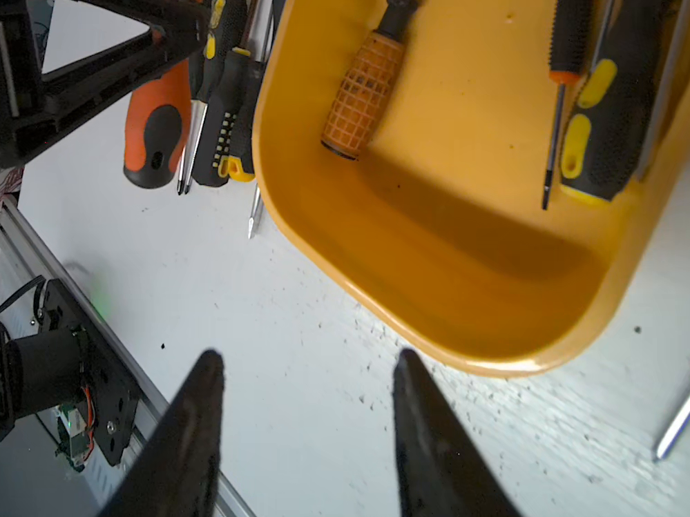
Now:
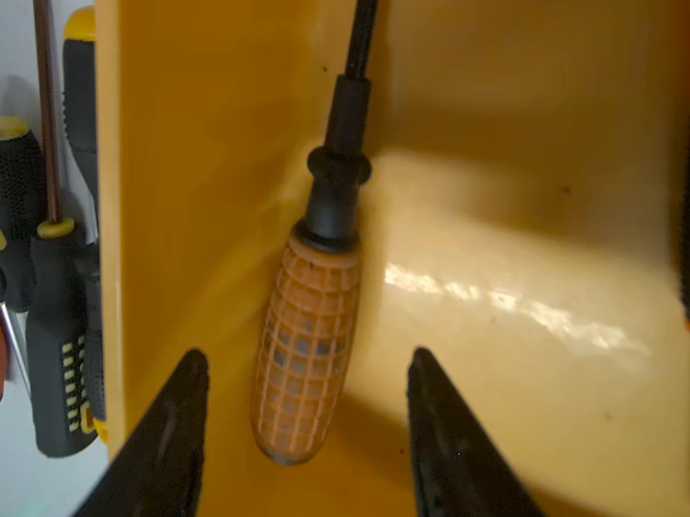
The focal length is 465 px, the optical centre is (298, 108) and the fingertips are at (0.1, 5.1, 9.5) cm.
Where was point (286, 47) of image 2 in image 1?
out of view
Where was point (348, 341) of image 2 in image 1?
[386, 94]
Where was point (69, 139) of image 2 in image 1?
out of view
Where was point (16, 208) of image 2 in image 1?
[226, 36]
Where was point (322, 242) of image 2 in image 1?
[386, 34]
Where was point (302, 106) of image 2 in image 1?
out of view
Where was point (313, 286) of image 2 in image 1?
[374, 51]
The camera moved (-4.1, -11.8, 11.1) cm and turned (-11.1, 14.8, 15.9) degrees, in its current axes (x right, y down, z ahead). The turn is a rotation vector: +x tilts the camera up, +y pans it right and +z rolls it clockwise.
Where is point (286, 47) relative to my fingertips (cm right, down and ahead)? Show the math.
Same point in image 1: out of view, so can't triangulate
Depth by eye ≈ 11.8 cm
Right of the camera = (x - centre x) × depth / focal length = (286 - 298) × 11.8 / 465 = -0.3 cm
Down from the camera = (y - centre y) × depth / focal length = (47 - 108) × 11.8 / 465 = -1.5 cm
From the fingertips = (right, down, depth) - fingertips = (-0.3, -1.5, 11.8) - (0.1, 5.1, 9.5) = (-0.4, -6.6, 2.3) cm
Between the fingers? no
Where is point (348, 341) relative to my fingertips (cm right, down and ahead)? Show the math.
Same point in image 1: (386, 94)
Lens distortion: small
With the camera's turn undone = (386, 94) rotated by (11.1, -14.8, -15.9) degrees = (247, -4)
Parallax in y = -4 - 341 = -345 px
Pixels from centre = -4 - 108 = -112 px
Depth = (focal length × move down - pixels from centre × move ahead) / parallax = (465 × (-11.8) - (-112) × 11.1) / (-345) = (-5487 - (-1243.2)) / (-345) = -4243.8 / (-345) = 12.3 cm
Right of the camera ≈ 1.3 cm
Down from the camera ≈ 5.7 cm
From the fingertips = (right, down, depth) - fingertips = (1.3, 5.7, 12.3) - (0.1, 5.1, 9.5) = (1.2, 0.6, 2.8) cm
Between the fingers? no
